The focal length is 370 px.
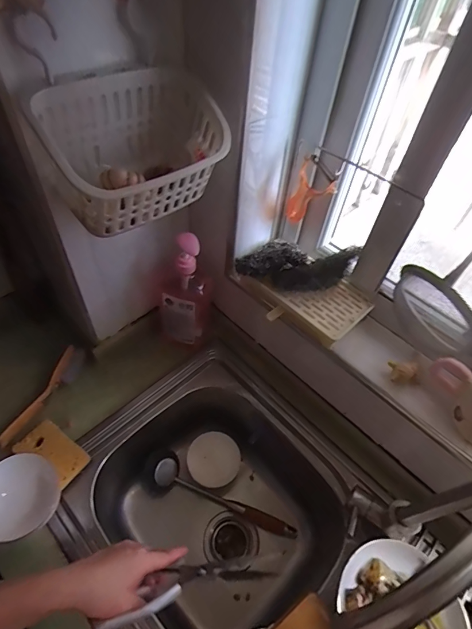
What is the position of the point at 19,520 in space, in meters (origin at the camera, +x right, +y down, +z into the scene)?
(-0.332, 0.317, 0.564)

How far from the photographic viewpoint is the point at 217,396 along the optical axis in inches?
30.85

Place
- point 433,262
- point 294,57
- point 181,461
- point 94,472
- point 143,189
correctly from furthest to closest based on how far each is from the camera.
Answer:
point 181,461 → point 94,472 → point 433,262 → point 294,57 → point 143,189

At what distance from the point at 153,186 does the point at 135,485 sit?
62.7 cm

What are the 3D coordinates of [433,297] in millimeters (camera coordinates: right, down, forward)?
(273, -23, 509)

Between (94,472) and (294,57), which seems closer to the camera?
(294,57)

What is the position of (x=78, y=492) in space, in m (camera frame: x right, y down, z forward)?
(-0.268, 0.304, 0.628)

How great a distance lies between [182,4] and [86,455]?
68.0 cm

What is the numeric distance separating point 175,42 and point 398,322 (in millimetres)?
522

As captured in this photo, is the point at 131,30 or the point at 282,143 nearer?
the point at 131,30

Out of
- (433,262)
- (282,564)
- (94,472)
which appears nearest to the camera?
(433,262)

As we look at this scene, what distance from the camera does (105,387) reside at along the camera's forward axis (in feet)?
2.35

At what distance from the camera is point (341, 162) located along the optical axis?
545 mm

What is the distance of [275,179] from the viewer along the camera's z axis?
61.0 cm

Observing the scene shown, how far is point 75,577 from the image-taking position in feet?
1.22

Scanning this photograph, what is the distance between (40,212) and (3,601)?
1.882ft

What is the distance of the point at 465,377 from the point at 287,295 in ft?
0.93

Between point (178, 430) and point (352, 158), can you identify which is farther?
point (178, 430)

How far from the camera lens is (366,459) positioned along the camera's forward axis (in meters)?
0.66

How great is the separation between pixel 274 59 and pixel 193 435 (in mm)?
701

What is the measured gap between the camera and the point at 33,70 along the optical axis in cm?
46.2

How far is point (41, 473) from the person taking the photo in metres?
0.58

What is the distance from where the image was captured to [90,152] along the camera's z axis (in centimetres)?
47.5
